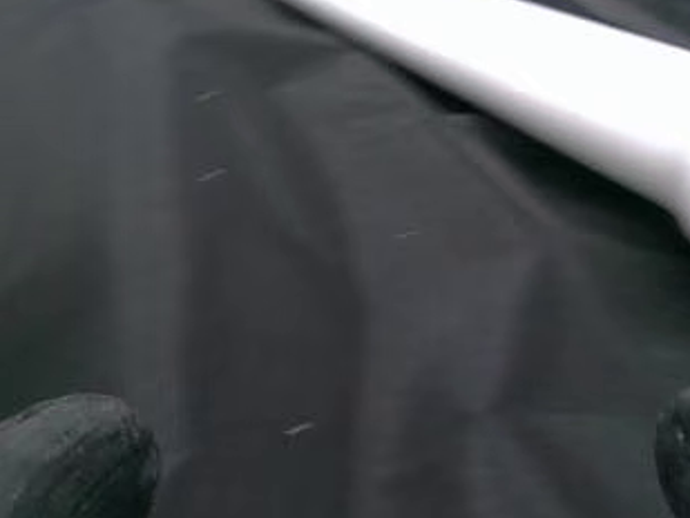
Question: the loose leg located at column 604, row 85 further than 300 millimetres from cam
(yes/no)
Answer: No.

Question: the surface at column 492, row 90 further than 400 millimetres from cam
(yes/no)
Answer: No.

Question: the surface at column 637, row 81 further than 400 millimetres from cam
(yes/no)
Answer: No.

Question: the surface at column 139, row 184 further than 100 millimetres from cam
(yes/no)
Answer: Yes.

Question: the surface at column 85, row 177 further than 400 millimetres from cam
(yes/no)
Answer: No.

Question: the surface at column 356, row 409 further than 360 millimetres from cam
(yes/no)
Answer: No.

